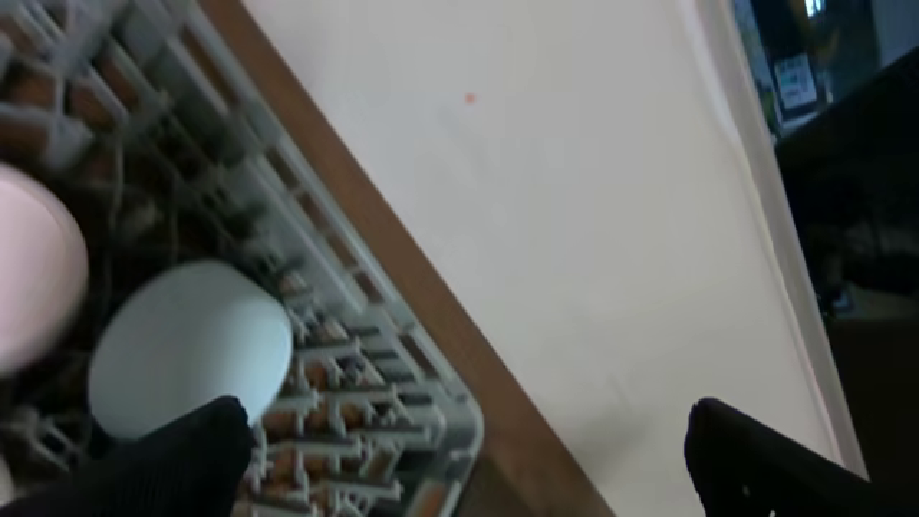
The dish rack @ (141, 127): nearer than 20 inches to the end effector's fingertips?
yes
